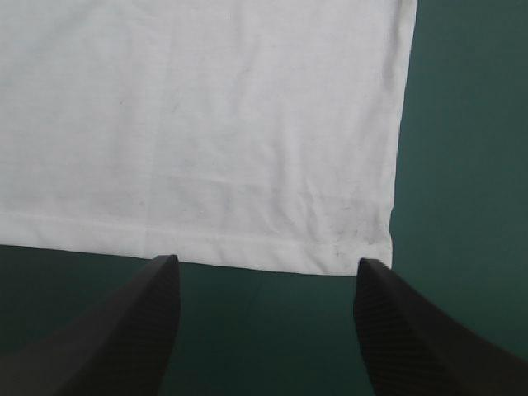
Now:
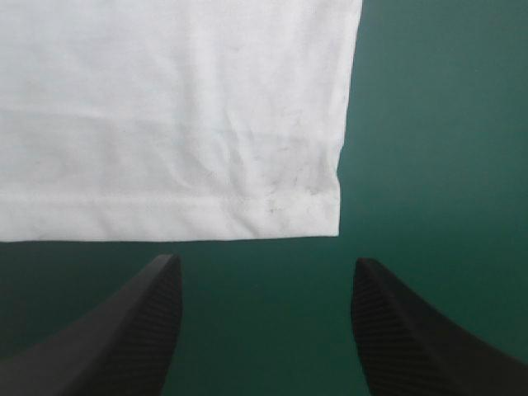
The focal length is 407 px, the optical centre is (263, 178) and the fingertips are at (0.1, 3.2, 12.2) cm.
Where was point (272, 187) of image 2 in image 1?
[338, 236]
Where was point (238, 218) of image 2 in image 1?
[311, 257]
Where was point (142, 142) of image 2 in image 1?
[248, 199]
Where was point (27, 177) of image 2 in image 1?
[177, 219]
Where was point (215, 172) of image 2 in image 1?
[296, 222]
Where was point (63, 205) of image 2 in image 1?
[197, 238]
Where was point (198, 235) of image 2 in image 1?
[282, 268]
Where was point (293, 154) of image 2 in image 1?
[353, 212]
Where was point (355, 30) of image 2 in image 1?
[397, 125]
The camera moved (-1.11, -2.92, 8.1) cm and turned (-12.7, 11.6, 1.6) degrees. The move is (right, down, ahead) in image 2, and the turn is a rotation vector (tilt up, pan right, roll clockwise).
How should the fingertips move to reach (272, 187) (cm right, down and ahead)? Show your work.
In image 1: (338, 236)
Lens distortion: small
Corrected for the turn = (338, 236) rotated by (12.7, -11.6, -1.6) degrees = (255, 144)
Shift in y = 144 − 187 = -43 px
Pixels from centre = 144 − 178 = -34 px
Depth = (focal length × move down − pixels from centre × move ahead) / shift = (407 × (-2.92) − (-34) × 8.1) / (-43) = (-1188.44 − (-275.4)) / (-43) = -913.04 / (-43) = 21.2 cm
Right of the camera = (x − centre x) × depth / focal length = (272 − 263) × 21.2 / 407 = 0.5 cm
Down from the camera = (y − centre y) × depth / focal length = (187 − 178) × 21.2 / 407 = 0.5 cm
From the fingertips = (right, down, depth) − fingertips = (0.5, 0.5, 21.2) − (0.1, 3.2, 12.2) = (0.4, -2.7, 9.0) cm
Is that point where the fingertips would close? no
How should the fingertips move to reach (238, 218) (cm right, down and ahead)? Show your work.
In image 1: (311, 257)
Lens distortion: small
Corrected for the turn = (311, 257) rotated by (12.7, -11.6, -1.6) degrees = (229, 165)
Shift in y = 165 − 218 = -53 px
Pixels from centre = 165 − 178 = -13 px
Depth = (focal length × move down − pixels from centre × move ahead) / shift = (407 × (-2.92) − (-13) × 8.1) / (-53) = (-1188.44 − (-105.3)) / (-53) = -1083.14 / (-53) = 20.4 cm
Right of the camera = (x − centre x) × depth / focal length = (238 − 263) × 20.4 / 407 = -1.3 cm
Down from the camera = (y − centre y) × depth / focal length = (218 − 178) × 20.4 / 407 = 2.0 cm
From the fingertips = (right, down, depth) − fingertips = (-1.3, 2.0, 20.4) − (0.1, 3.2, 12.2) = (-1.4, -1.2, 8.2) cm
Is that point where the fingertips would close? no
